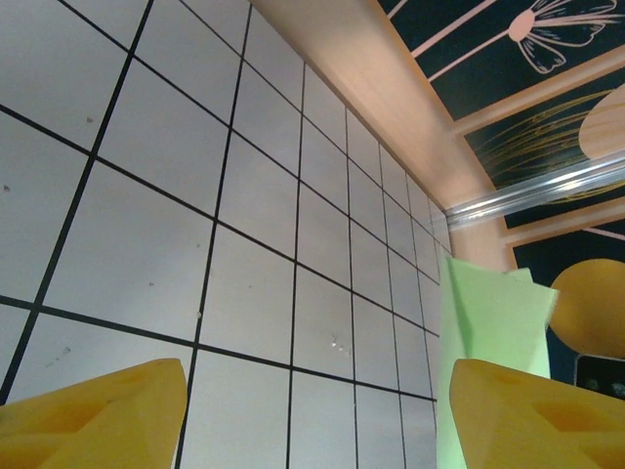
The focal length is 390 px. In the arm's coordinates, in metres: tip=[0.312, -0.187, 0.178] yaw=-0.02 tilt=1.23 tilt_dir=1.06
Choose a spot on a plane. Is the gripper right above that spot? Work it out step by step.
Plane: pixel (488, 313)
Going straight down, the gripper lands at: (30, 414)
Offset right in the image ≈ 0.149 m
Offset up in the image ≈ 0.054 m
Image right, in the arm's axes = (cos(yaw), sin(yaw)) = (cos(-0.02), sin(-0.02)) = (1.000, -0.020)
Image up, in the arm's axes = (-sin(yaw), cos(yaw)) = (0.020, 1.000)
Move = offset right · image right + offset up · image up = 0.149 · (1.000, -0.020) + 0.054 · (0.020, 1.000) = (0.150, 0.051) m
Target = tip + move = (0.312, -0.187) + (0.150, 0.051) = (0.462, -0.136) m
Distance to move = √(0.150² + 0.051²) = 0.158 m
Lined up (within 0.02 m)? 0.158 ≥ 0.02, so no
